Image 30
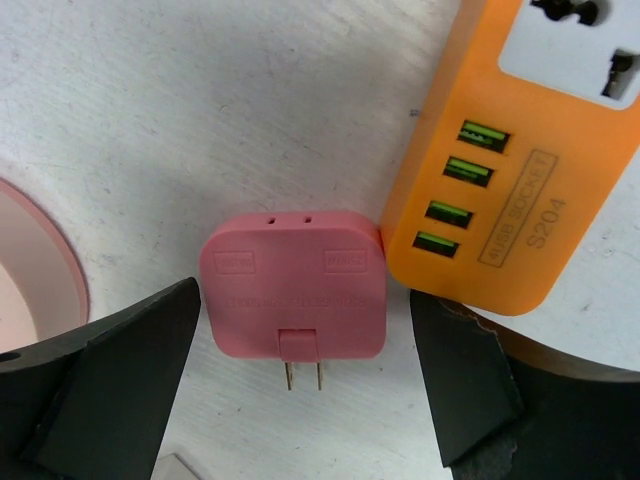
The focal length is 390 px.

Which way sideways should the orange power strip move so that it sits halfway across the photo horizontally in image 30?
left

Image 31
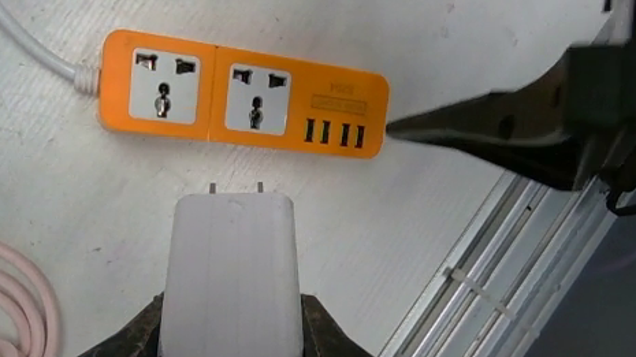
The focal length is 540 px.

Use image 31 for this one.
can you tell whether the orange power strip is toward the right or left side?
left

